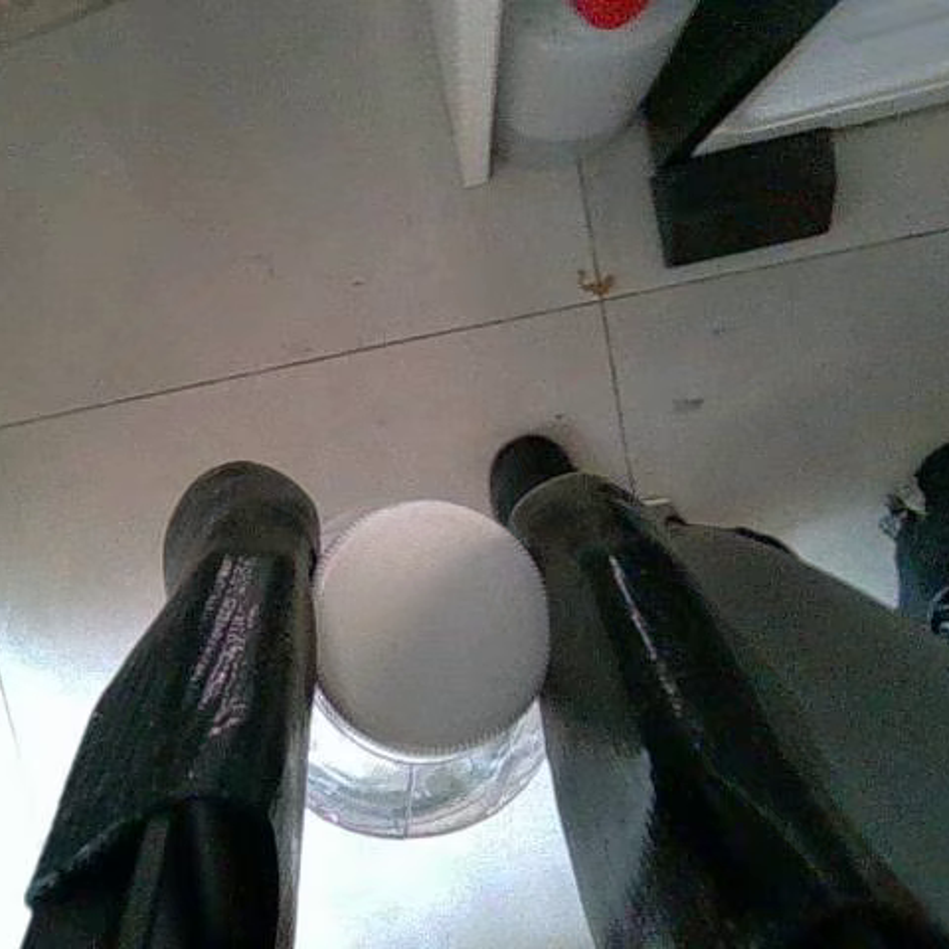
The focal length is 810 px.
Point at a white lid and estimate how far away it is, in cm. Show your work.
Location: (431, 617)
Opposite edges: (431, 503), (431, 752)
Size in the image = 752 - 503 = 249 px
True size ≈ 2.6 cm
Depth = focal length × true size / size in the image = 810 × 2.6 / 249 = 8.5 cm
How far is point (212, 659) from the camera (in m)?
0.064
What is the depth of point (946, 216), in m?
0.578
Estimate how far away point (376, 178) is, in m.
0.630
